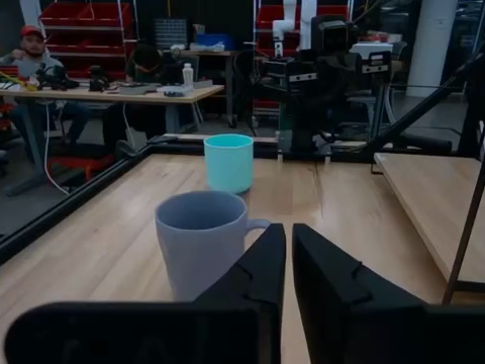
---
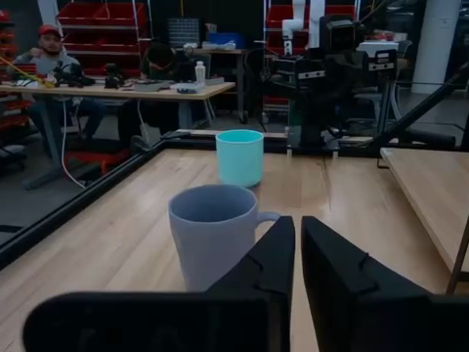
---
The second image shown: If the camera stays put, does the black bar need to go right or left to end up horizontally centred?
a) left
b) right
a)
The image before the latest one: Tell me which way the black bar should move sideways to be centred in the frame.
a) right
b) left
b)
